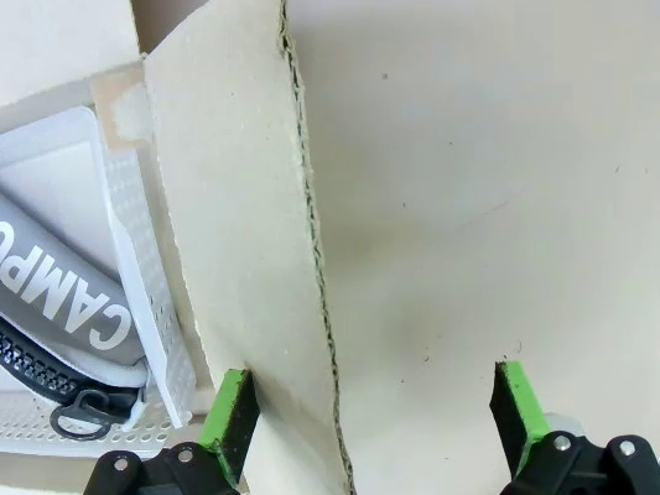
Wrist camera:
the point at (594, 408) distance from the point at (201, 436) (inches):
13.1
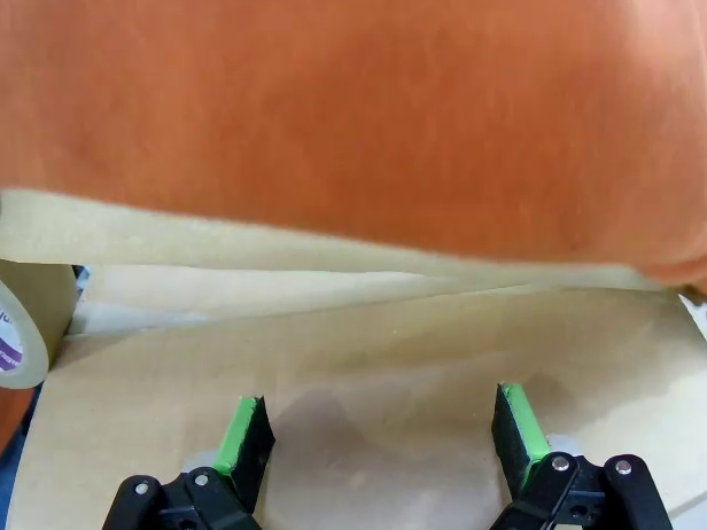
the point at (158, 402) distance from the point at (341, 525) (inches):
6.6
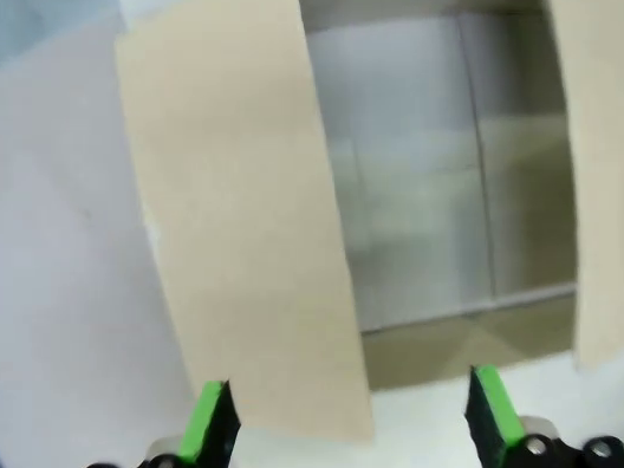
the box at (410, 190) distance from the point at (216, 462) (inches):
10.4
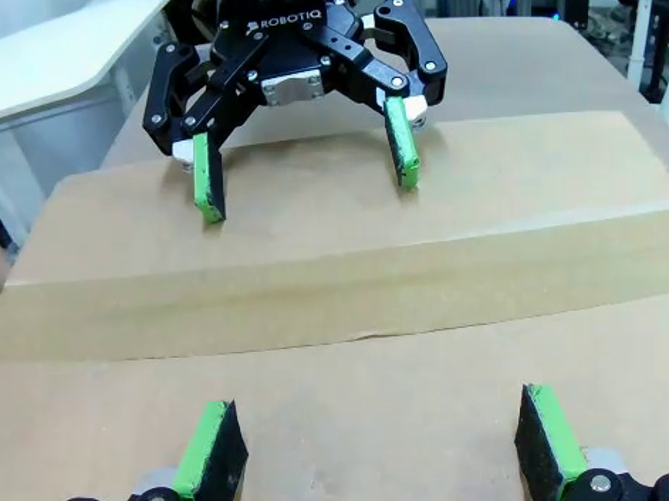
the box lid at (352, 287) distance from the point at (651, 454) (inches):
4.6
